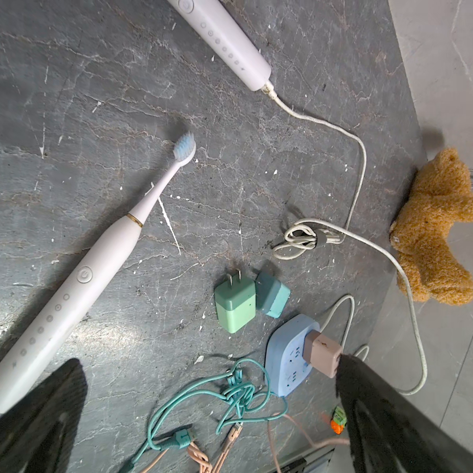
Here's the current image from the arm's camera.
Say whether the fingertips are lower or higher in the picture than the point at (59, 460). higher
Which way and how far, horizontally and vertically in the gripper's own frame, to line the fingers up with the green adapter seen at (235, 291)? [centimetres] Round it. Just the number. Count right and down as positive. 2, 9
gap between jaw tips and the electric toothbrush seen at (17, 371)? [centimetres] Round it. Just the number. 14
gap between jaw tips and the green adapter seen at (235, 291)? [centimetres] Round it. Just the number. 18
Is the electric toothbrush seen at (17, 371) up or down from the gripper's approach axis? down
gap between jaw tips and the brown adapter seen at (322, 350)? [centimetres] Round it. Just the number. 33
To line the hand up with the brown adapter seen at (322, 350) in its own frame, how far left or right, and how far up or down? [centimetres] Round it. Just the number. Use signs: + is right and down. 15, 22
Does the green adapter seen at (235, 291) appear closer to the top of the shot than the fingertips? yes
